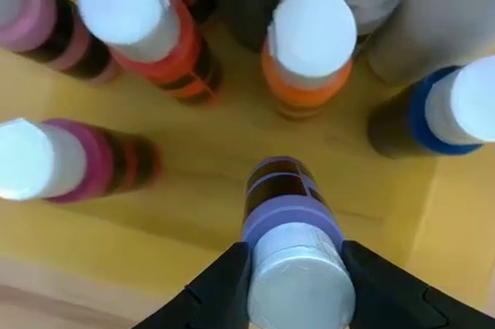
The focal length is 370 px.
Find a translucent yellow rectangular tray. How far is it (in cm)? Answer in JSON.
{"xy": [423, 208], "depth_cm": 21.3}
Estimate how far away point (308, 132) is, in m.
0.212
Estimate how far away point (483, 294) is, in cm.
15.4
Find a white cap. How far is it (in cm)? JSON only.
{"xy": [28, 154], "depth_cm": 11.8}
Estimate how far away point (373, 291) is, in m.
0.078
